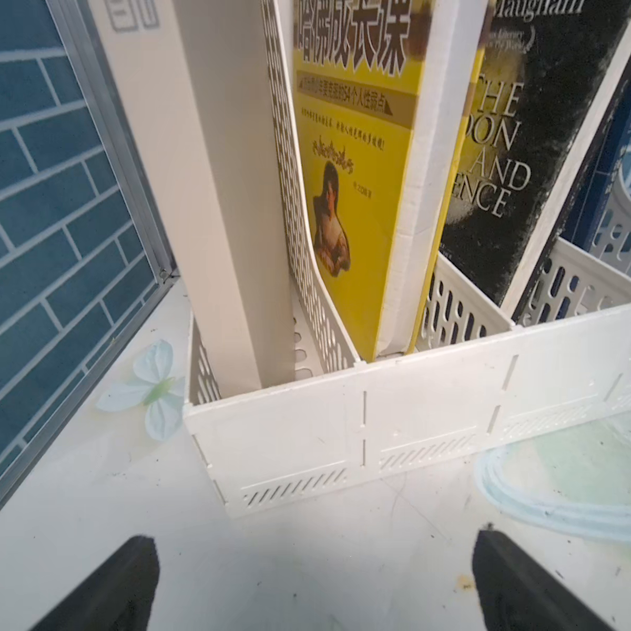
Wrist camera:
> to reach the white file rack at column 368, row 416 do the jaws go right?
yes
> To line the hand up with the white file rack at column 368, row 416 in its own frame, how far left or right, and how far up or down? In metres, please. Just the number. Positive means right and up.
[0.026, -0.031]
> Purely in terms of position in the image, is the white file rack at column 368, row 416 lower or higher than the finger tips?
higher
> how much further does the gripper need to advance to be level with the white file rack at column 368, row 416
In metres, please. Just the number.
0.081
